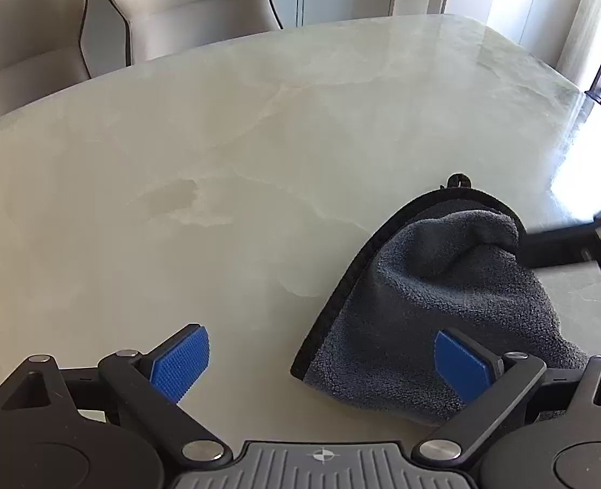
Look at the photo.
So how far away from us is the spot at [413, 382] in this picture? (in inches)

The distance from the camera to the spot at [413, 382] is 7 inches.

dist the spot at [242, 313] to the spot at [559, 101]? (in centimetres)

The estimated distance from the spot at [559, 101] to the spot at [242, 313] is 46 centimetres.

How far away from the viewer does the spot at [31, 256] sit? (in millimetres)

Relative to the camera, the spot at [31, 256] sits at a depth of 260 millimetres.

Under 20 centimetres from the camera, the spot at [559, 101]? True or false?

False

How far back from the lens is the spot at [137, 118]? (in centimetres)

Seen from the camera, the spot at [137, 118] lies at a depth of 36 centimetres.

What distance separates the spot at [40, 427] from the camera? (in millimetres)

Along the camera's viewing axis, the spot at [40, 427] is 60 millimetres out.

